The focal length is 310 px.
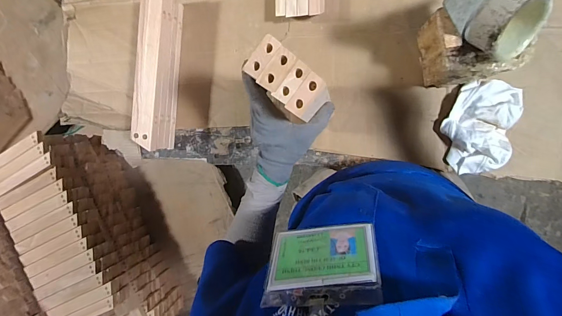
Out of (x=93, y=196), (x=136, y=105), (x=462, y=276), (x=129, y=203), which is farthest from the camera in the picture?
(x=129, y=203)

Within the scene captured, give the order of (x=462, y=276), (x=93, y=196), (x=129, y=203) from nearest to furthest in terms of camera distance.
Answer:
(x=462, y=276) < (x=93, y=196) < (x=129, y=203)

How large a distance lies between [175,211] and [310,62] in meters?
1.018

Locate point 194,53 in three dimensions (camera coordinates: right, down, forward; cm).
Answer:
(-17.5, -21.3, 62.3)

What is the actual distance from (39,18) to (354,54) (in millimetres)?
1585

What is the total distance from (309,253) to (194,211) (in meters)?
1.137

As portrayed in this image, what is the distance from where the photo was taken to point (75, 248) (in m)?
1.089

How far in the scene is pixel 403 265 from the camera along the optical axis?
26.8 centimetres

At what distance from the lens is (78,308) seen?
1106 millimetres

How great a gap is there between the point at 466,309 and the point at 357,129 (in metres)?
0.393

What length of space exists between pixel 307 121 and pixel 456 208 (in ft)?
0.617

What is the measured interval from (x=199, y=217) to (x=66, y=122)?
769 millimetres

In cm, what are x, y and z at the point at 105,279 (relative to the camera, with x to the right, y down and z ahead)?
(-61.4, 42.4, 110.3)

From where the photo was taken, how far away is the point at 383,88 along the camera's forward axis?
1.868ft

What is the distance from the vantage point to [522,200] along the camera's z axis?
1.214 metres

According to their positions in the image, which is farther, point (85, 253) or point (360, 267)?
point (85, 253)

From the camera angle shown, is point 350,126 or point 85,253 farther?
point 85,253

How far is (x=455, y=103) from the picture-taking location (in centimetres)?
53.1

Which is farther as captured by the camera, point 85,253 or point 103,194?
point 103,194

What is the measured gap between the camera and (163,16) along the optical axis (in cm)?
55.9

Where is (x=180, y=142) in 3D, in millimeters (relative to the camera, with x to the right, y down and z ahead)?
(-211, -32, 649)

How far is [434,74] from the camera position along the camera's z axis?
49.8 cm

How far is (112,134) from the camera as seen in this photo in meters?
0.664
